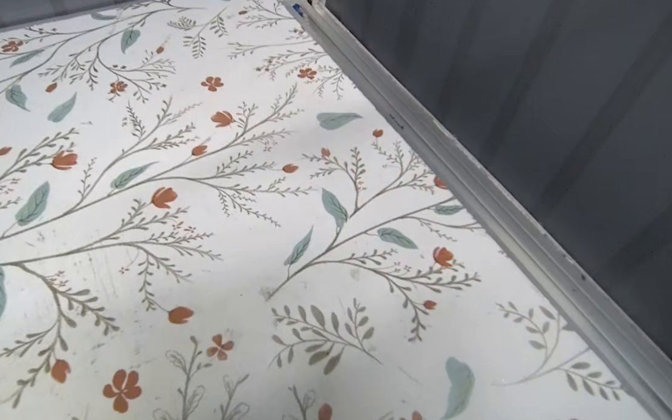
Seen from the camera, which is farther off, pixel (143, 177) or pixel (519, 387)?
pixel (143, 177)
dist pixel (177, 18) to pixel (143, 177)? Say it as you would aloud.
eighteen centimetres
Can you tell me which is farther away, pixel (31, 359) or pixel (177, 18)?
pixel (177, 18)
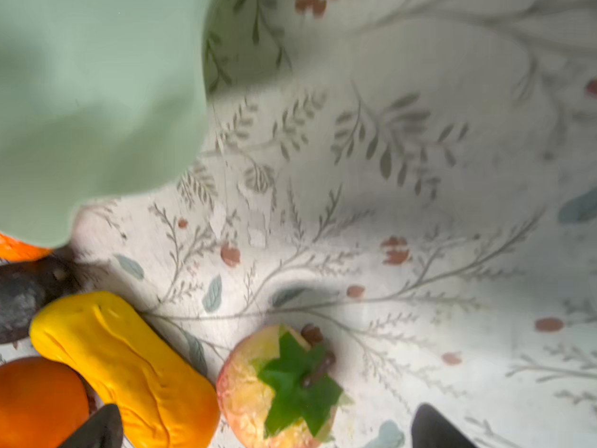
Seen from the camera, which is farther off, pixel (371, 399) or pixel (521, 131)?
pixel (371, 399)
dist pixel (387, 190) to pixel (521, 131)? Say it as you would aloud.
five centimetres
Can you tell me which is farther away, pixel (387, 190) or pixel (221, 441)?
pixel (221, 441)
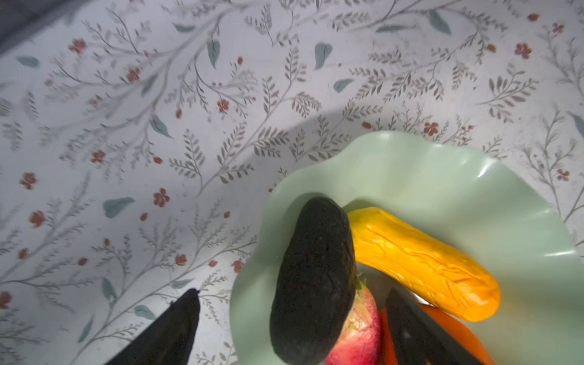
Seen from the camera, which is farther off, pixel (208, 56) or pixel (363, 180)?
pixel (208, 56)
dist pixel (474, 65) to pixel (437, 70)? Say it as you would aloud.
four centimetres
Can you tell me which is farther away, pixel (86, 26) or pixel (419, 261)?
pixel (86, 26)
